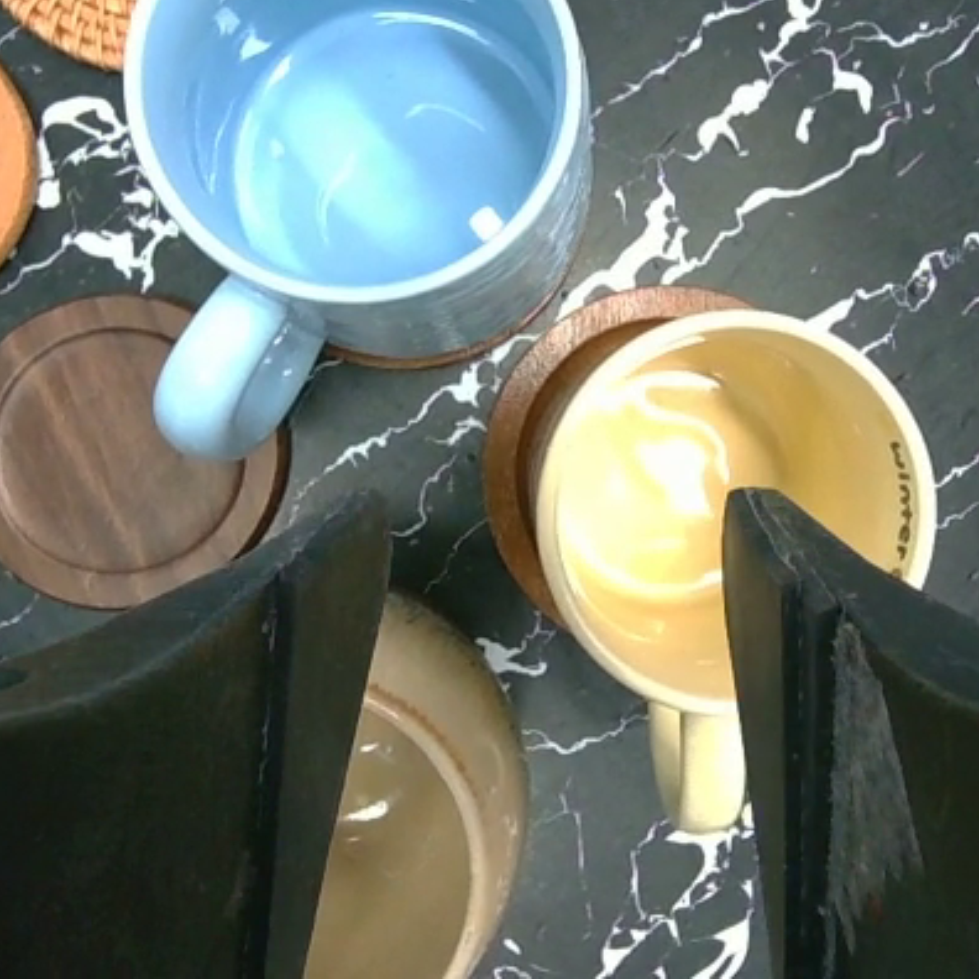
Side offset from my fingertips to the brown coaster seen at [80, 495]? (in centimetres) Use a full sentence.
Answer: Relative to the jaws, the side-to-side position of the brown coaster seen at [80, 495] is 13.9 centimetres left.
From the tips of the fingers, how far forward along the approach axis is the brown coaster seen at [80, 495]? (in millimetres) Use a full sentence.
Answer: The fingertips would draw level with the brown coaster seen at [80, 495] after a forward move of 71 millimetres.
